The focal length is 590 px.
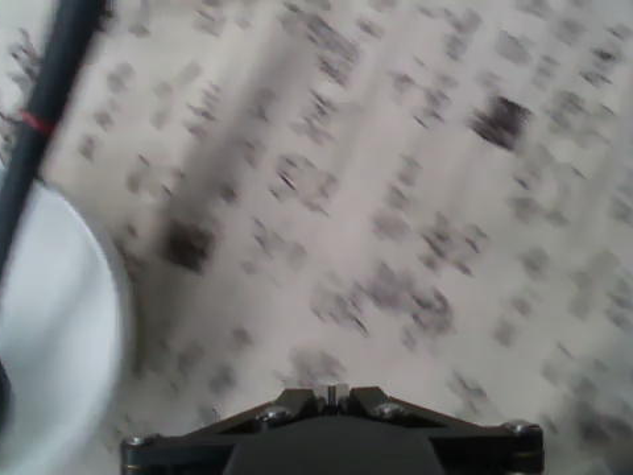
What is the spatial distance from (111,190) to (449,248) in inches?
9.22

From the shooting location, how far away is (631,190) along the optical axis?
397 mm

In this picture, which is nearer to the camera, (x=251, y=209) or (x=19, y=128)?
(x=19, y=128)

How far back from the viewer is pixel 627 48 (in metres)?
0.40

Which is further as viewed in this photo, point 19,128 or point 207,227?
point 207,227

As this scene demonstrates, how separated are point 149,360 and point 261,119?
0.599ft

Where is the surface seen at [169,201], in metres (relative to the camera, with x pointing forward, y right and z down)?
(0.413, -0.100, -0.025)

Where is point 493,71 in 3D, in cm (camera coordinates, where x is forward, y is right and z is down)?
(40.2, 12.1, -11.3)

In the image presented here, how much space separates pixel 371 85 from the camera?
1.333ft

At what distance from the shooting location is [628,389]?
0.40 m

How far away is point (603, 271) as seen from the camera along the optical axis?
0.40 m

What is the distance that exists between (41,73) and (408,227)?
0.24 meters

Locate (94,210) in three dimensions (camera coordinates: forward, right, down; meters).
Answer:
(0.416, -0.152, -0.019)

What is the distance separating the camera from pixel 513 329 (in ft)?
1.31

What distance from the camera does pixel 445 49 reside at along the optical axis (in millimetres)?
404

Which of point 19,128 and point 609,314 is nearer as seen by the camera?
point 19,128

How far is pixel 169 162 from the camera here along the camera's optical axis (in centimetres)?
41.2

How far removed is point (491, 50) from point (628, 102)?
0.10 metres

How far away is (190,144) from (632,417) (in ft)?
1.16

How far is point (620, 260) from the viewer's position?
1.301ft

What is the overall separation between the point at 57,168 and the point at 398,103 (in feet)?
0.78
